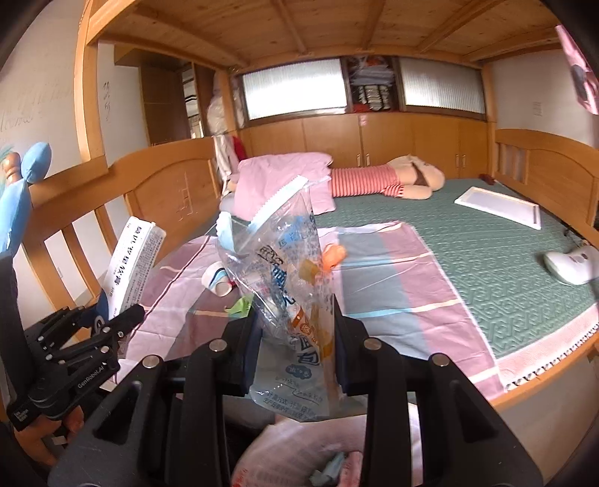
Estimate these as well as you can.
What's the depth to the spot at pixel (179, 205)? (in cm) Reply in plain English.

In this image, the depth of the spot at pixel (179, 205) is roughly 92.7 cm.

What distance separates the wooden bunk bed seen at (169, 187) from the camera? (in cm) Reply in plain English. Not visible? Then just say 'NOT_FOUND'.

The wooden bunk bed seen at (169, 187) sits 85.0 cm from the camera.

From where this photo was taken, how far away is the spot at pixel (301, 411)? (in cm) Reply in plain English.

The range from the camera to the spot at pixel (301, 411) is 10.0 cm.

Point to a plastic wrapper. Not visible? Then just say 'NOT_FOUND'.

(288, 296)

